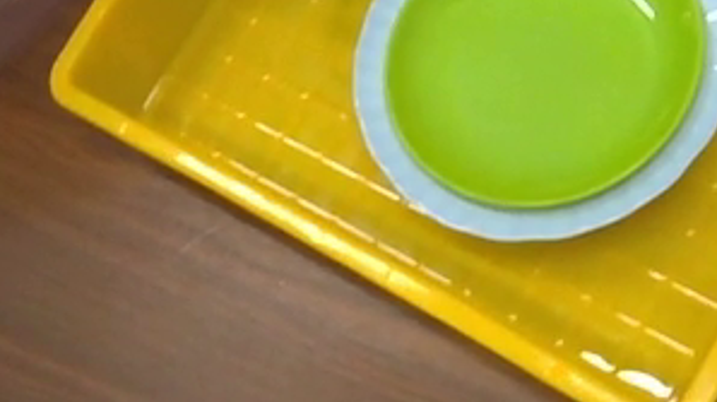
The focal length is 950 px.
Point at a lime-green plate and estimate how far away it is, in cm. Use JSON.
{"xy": [549, 46], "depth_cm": 45.1}
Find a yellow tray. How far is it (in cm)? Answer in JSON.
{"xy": [212, 54], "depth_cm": 53.9}
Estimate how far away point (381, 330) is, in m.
0.481
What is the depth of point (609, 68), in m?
0.440
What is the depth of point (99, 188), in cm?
54.4
